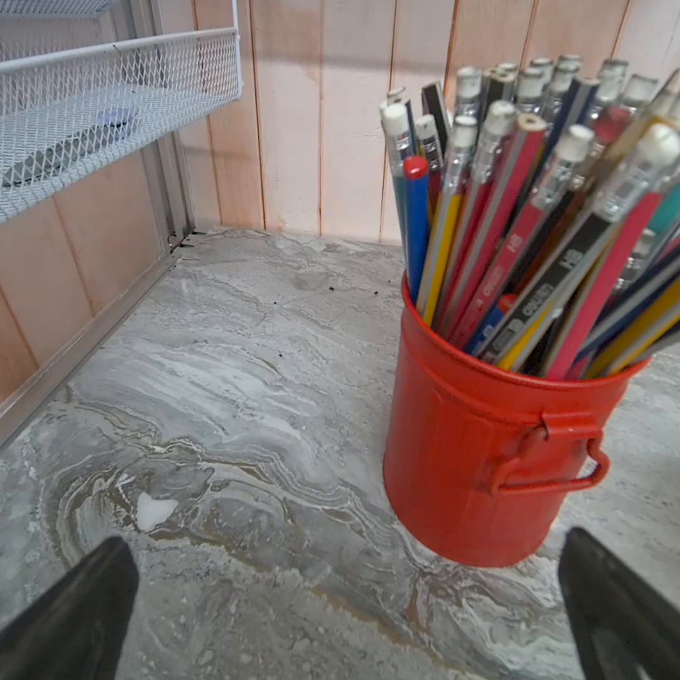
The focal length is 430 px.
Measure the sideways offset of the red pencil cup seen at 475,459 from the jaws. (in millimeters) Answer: I'd say 48mm right.
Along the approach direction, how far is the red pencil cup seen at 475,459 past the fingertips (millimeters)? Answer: Approximately 57mm.
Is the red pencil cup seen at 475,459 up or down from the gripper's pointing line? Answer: It's down in the gripper's frame.
